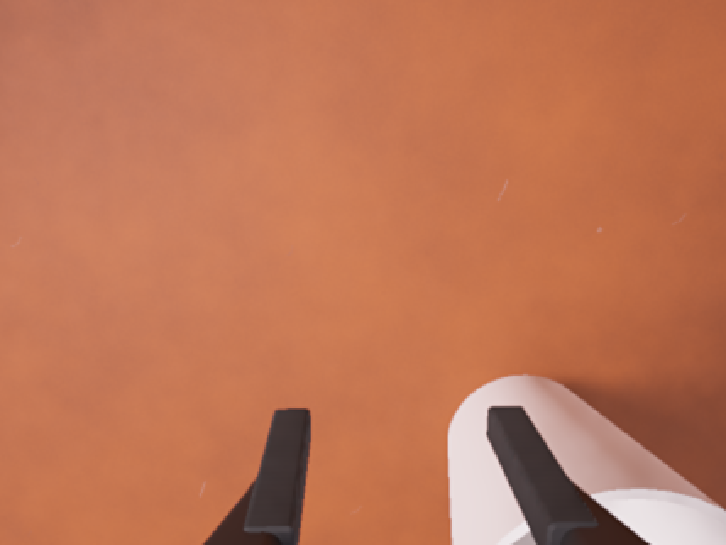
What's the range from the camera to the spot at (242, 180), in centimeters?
Around 19.0 cm.
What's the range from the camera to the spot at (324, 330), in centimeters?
Around 20.8 cm.
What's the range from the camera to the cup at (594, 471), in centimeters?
Around 14.1 cm.
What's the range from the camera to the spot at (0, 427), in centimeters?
Around 21.8 cm.
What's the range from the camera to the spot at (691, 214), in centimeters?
Around 19.7 cm.
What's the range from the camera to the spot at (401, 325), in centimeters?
Around 20.8 cm.
